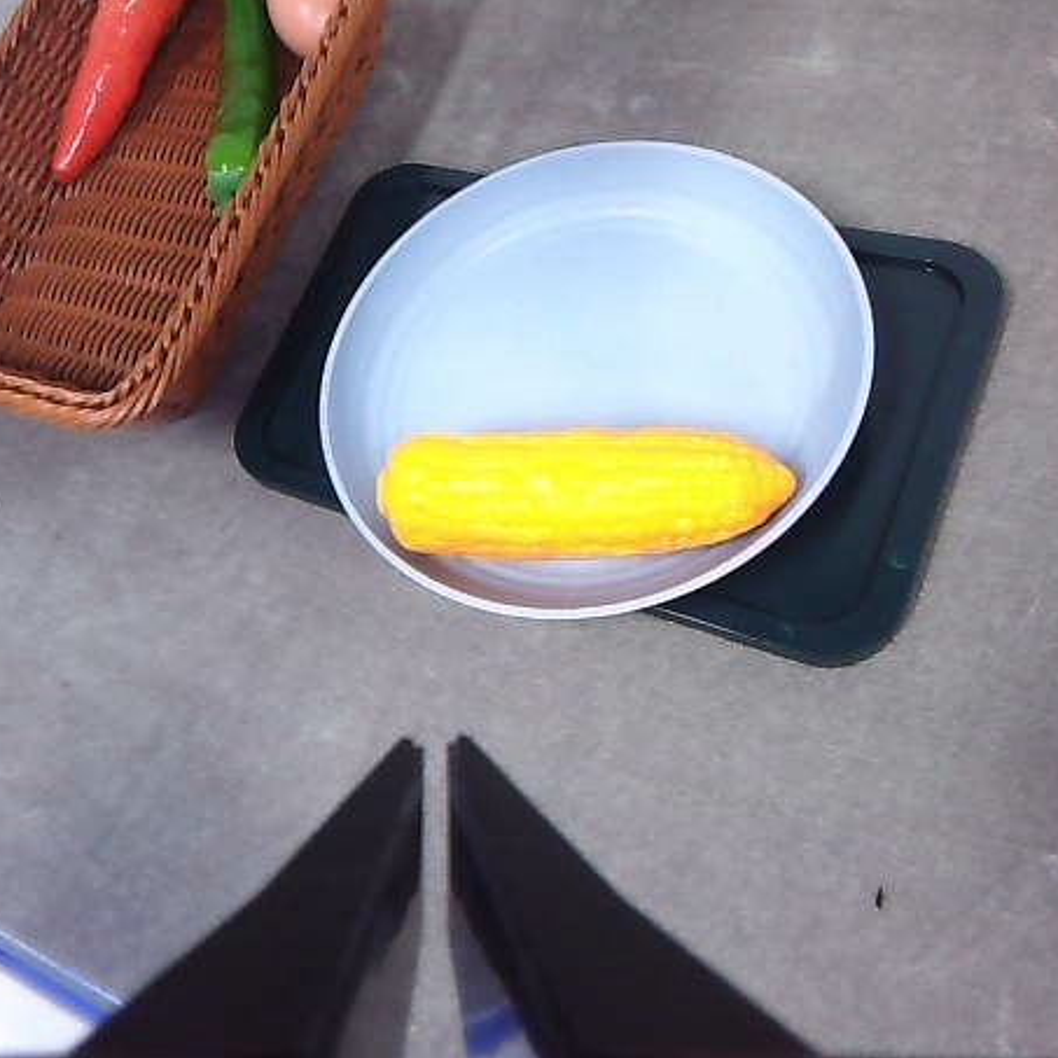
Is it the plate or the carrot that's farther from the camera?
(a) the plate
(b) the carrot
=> b
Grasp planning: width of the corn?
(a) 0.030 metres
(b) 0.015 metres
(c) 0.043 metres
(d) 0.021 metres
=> c
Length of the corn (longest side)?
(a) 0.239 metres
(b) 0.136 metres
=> b
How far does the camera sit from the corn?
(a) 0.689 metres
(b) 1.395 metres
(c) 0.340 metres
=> c
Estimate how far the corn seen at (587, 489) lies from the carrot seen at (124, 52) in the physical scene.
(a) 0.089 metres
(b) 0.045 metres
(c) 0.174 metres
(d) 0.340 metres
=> d
